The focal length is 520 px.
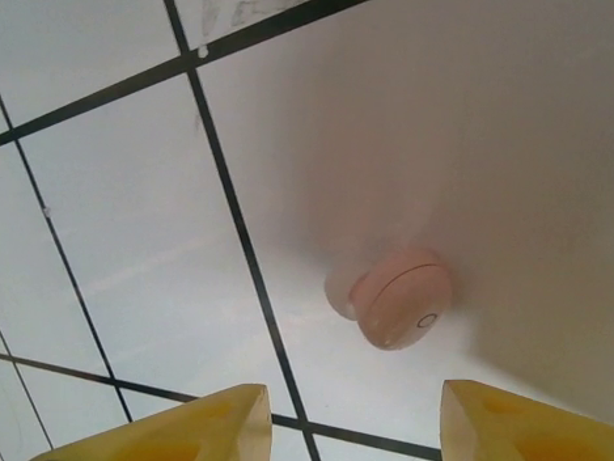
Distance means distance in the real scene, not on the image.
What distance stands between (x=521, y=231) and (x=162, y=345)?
129 mm

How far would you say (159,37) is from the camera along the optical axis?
12.4 centimetres

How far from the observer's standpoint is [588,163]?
0.249 ft

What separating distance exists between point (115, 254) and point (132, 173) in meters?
0.035

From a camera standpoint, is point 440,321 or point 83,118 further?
point 83,118

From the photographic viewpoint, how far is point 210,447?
0.069 m

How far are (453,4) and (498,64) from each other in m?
0.012

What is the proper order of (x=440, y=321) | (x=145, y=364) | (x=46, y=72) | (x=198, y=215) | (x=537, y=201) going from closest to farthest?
(x=537, y=201), (x=440, y=321), (x=198, y=215), (x=46, y=72), (x=145, y=364)

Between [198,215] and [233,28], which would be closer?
[233,28]

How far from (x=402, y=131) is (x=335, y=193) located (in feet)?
0.070

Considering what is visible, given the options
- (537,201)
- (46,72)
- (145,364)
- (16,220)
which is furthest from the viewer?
(16,220)

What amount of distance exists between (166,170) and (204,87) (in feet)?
0.098

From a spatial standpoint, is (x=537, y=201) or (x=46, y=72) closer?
(x=537, y=201)

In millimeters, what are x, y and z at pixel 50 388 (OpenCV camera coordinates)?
(-122, 75, 257)

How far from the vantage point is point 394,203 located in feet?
0.329

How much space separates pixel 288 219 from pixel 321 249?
0.035 feet

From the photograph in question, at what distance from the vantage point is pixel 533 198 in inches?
3.28

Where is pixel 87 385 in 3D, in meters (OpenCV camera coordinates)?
(-0.094, 0.066, 0.228)

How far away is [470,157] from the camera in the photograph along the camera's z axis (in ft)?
0.287

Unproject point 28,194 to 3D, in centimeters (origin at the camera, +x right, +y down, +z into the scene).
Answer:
(-10.3, -1.3, 19.7)

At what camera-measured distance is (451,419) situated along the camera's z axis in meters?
0.083

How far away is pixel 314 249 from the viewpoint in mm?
118

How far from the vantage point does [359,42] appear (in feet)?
0.304
